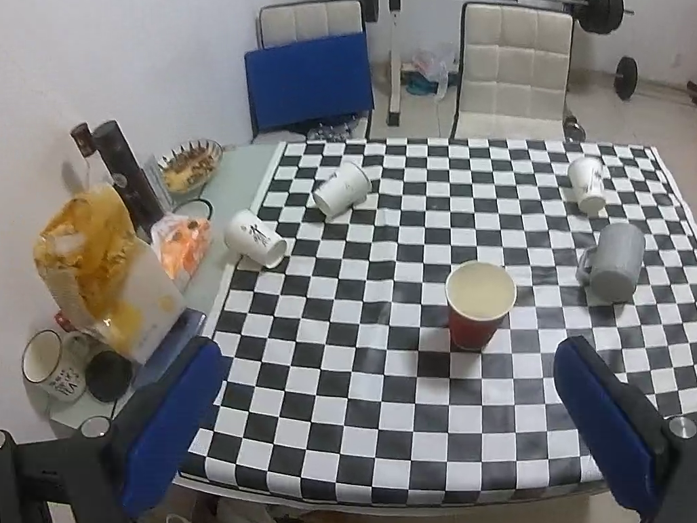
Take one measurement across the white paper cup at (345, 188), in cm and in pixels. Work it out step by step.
Physical span ~ 10.2 cm
Edge pixels: (322, 211), (364, 171)
Span in the image = sqrt((364 - 322)**2 + (211 - 171)**2) = 58 px
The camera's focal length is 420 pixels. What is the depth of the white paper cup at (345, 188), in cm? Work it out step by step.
Depth = focal length * physical span / span in the image = 420 * 10.2 / 58 = 73.9 cm
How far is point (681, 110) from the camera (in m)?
2.30
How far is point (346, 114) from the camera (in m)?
1.49
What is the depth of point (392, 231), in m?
0.71
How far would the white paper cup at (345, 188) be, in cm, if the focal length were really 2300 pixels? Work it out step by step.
Depth = focal length * physical span / span in the image = 2300 * 10.2 / 58 = 404.5 cm
